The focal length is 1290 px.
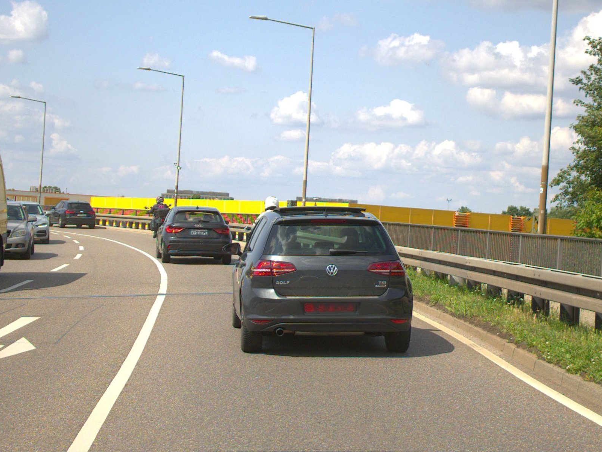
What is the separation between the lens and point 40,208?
34.5 metres

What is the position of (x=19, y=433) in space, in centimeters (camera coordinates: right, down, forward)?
(-187, 137, 856)

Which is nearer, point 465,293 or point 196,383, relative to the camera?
point 196,383

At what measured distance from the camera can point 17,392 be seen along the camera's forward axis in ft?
33.9

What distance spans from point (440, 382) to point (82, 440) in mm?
4112

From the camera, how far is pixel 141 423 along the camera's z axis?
29.3 ft

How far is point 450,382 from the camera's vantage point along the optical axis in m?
11.6

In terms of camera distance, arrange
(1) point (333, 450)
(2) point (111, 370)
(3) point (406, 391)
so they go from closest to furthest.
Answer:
(1) point (333, 450) → (3) point (406, 391) → (2) point (111, 370)

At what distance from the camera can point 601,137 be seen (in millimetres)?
25847

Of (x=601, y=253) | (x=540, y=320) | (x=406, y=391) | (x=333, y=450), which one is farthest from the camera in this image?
(x=601, y=253)

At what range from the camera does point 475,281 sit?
2027cm

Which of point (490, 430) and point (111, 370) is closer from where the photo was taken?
point (490, 430)

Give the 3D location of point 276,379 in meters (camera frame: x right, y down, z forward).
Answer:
(-0.21, 1.33, 11.30)

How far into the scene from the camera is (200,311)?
18.0m

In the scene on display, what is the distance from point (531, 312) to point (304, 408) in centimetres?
640

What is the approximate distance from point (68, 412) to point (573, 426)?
3633 millimetres

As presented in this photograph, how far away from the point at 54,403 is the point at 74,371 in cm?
183

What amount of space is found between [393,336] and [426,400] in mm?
1996

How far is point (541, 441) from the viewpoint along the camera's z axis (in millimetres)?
8329

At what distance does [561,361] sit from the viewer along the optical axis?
11356 millimetres

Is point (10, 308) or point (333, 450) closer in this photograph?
point (333, 450)

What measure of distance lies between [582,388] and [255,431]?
120 inches

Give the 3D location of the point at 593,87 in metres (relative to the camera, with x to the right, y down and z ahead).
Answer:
(6.49, -3.04, 28.51)
